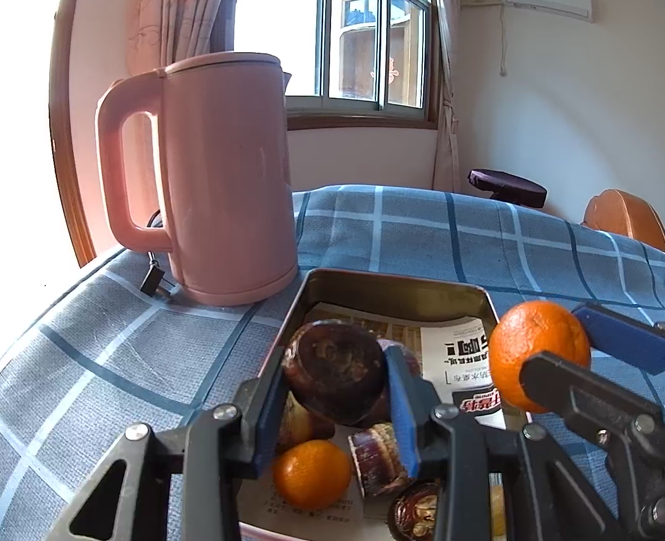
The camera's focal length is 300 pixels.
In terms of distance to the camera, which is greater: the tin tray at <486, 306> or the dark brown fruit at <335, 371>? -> The tin tray, I'd say.
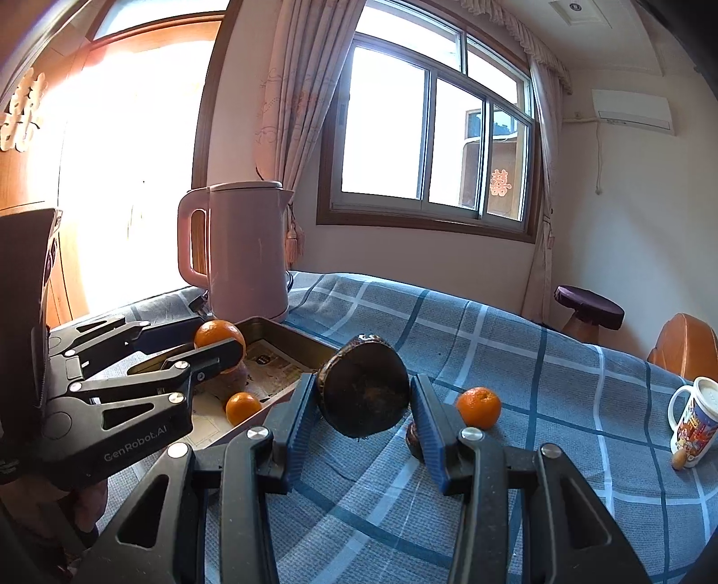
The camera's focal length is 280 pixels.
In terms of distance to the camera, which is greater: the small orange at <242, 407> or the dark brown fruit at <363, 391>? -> The small orange, I'd say.
